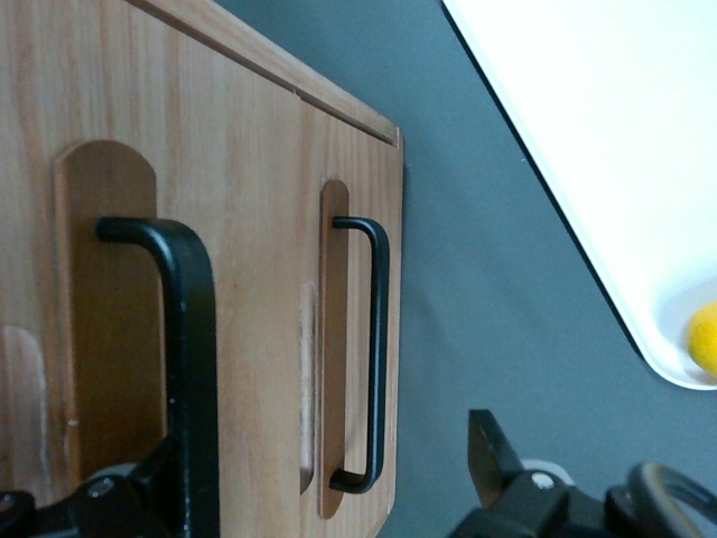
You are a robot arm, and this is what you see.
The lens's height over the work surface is 0.361m.
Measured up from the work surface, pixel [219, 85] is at 0.221m.
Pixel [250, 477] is 0.210m above the work surface.
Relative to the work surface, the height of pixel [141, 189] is 0.264m.
